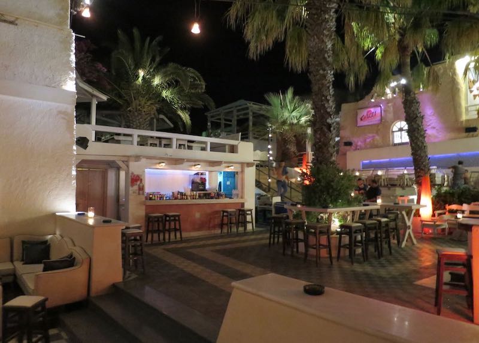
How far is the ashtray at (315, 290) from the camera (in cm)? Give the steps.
Endpoints: (302, 288), (324, 290)
Real size ≈ 16.3 cm
Size in pixels = sqrt((324 - 302)^2 + (290 - 288)^2) = 22 px
Focal length ≈ 340 px
Distance from the camera = focal length * real size / size in pixels = 340 * 16.3 / 22 = 251.9 cm
